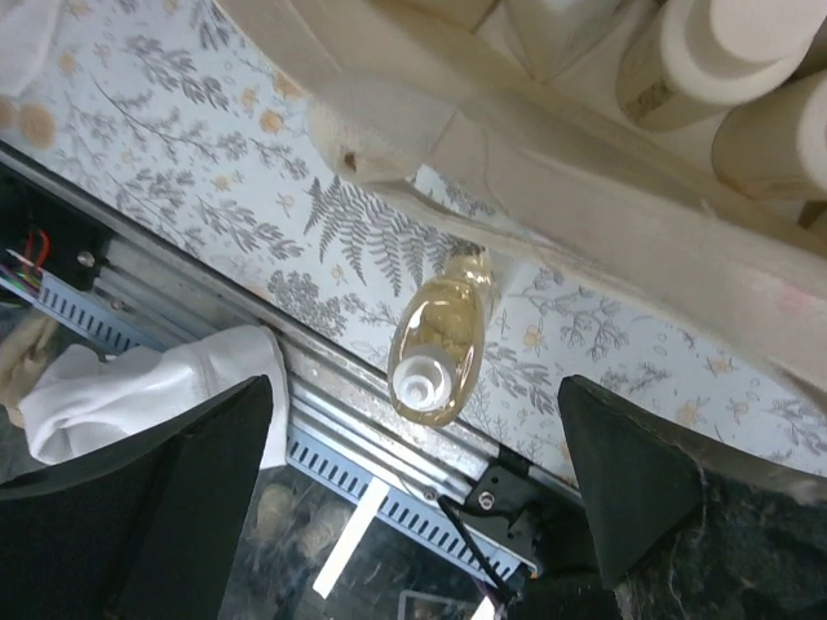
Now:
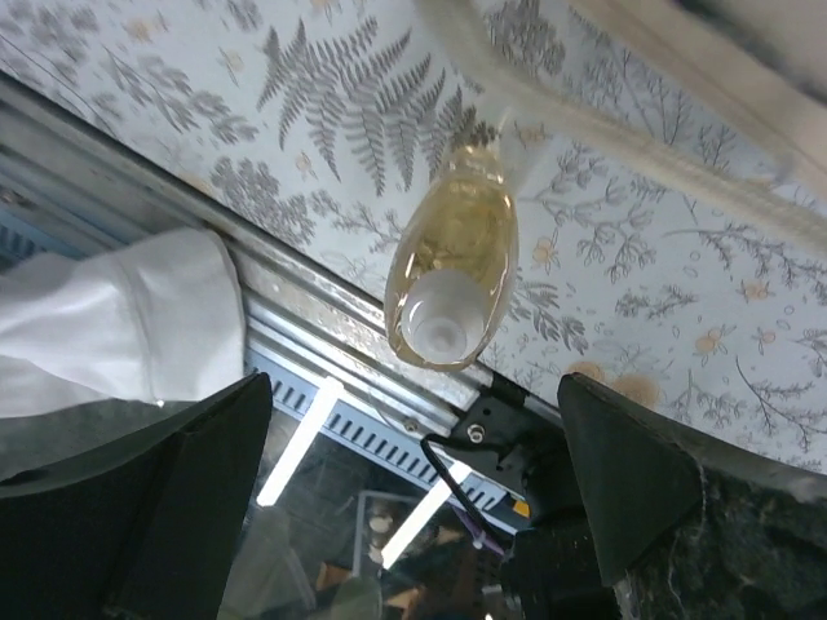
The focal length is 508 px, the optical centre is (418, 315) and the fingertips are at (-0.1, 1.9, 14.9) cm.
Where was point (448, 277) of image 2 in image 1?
[429, 348]
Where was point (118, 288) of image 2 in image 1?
[193, 370]
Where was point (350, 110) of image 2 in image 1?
[373, 232]
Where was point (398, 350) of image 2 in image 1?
[399, 408]
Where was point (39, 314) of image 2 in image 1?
[132, 391]
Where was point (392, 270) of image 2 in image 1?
[392, 346]
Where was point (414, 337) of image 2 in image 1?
[399, 391]
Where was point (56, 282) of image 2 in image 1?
[146, 367]
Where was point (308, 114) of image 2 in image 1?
[341, 236]
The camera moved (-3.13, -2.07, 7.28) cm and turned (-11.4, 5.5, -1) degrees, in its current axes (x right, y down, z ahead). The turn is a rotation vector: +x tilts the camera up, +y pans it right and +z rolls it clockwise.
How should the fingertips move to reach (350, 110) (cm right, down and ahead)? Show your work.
In image 1: (373, 232)
Lens distortion: small
Corrected for the turn = (373, 232) rotated by (11.4, -5.5, 1) degrees = (322, 120)
Disparity in x = 322 - 350 = -28 px
Pixels from centre = 322 - 418 = -96 px
Depth = (focal length * move right - pixels from centre * move ahead) / disparity = (508 * (-3.13) - (-96) * 7.28) / (-28) = (-1590.04 - (-698.88)) / (-28) = -891.16 / (-28) = 31.8 cm
Right of the camera ~ -4.2 cm
Down from the camera ~ -13.0 cm
Offset = (right, down, depth) - fingertips = (-4.2, -13.0, 31.8) - (-0.1, 1.9, 14.9) = (-4.1, -14.9, 16.9) cm
Would closing now pinch that exact spot? no
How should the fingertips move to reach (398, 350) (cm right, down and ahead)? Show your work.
In image 1: (399, 408)
Lens distortion: small
Corrected for the turn = (399, 408) rotated by (11.4, -5.5, 1) degrees = (350, 305)
Disparity in x = 350 - 398 = -48 px
Pixels from centre = 350 - 418 = -68 px
Depth = (focal length * move right - pixels from centre * move ahead) / disparity = (508 * (-3.13) - (-68) * 7.28) / (-48) = (-1590.04 - (-495.04)) / (-48) = -1095 / (-48) = 22.8 cm
Right of the camera = (x - centre x) * depth / focal length = (398 - 418) * 22.8 / 508 = -0.9 cm
Down from the camera = (y - centre y) * depth / focal length = (350 - 315) * 22.8 / 508 = 1.6 cm
Offset = (right, down, depth) - fingertips = (-0.9, 1.6, 22.8) - (-0.1, 1.9, 14.9) = (-0.8, -0.3, 7.9) cm
Would closing now pinch that exact spot? no
